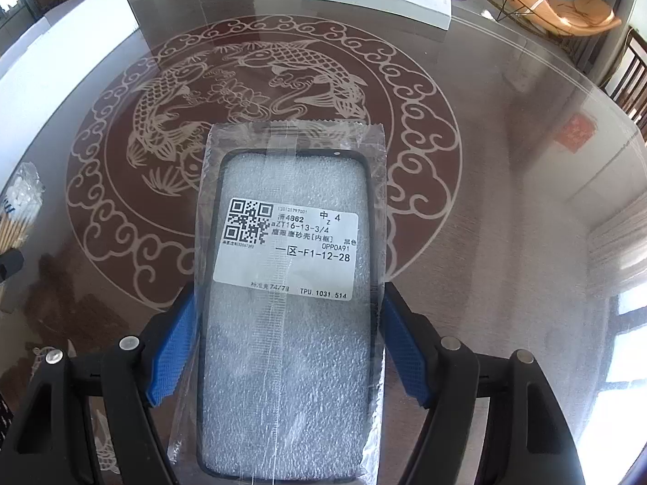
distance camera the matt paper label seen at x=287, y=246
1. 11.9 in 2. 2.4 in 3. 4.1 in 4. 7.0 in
3
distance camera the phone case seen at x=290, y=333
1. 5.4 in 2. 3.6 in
2
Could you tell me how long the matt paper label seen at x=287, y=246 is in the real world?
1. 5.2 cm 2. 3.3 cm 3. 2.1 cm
1
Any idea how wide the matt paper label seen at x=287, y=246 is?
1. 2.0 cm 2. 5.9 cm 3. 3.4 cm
3
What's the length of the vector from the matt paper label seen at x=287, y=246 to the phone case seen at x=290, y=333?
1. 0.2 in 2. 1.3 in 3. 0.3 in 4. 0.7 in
2
